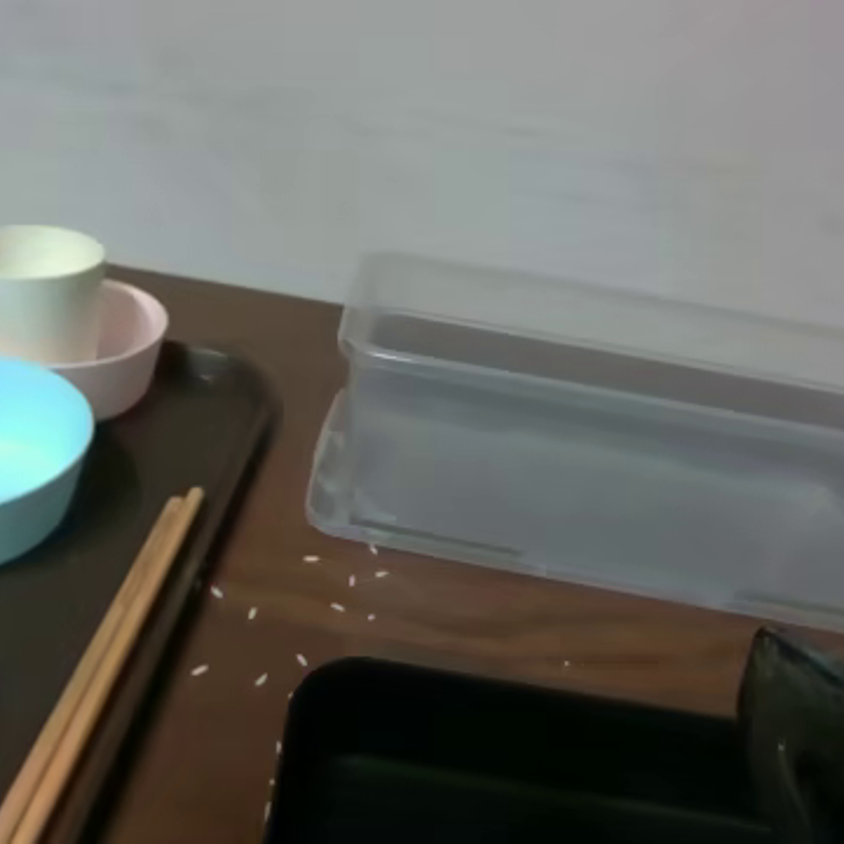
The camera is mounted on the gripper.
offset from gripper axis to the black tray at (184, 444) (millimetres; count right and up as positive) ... [-94, -114]
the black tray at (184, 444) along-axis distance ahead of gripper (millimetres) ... 300
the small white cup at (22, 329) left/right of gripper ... left
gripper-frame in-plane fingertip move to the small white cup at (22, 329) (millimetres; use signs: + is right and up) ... [-166, -45]
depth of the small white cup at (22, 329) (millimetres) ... 378
